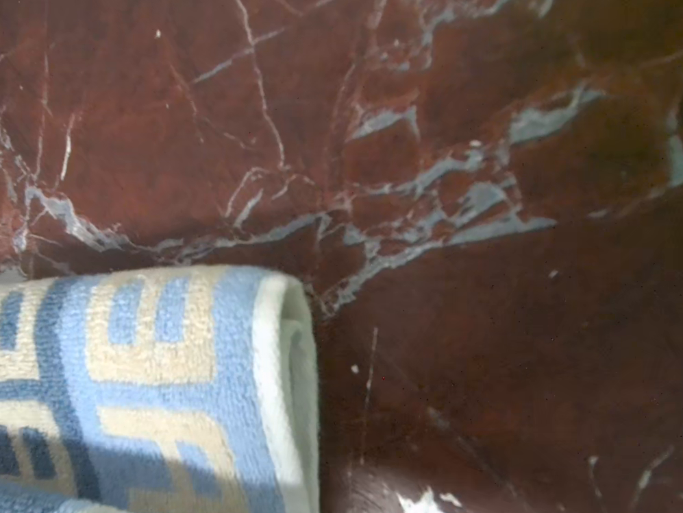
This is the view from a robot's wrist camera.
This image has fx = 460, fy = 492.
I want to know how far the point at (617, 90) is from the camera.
11 centimeters.
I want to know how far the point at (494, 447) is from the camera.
12 centimeters.
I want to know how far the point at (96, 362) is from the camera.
11 centimeters.
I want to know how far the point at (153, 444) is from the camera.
11 centimeters.
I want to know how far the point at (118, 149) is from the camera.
14 centimeters.
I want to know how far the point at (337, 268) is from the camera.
13 centimeters.
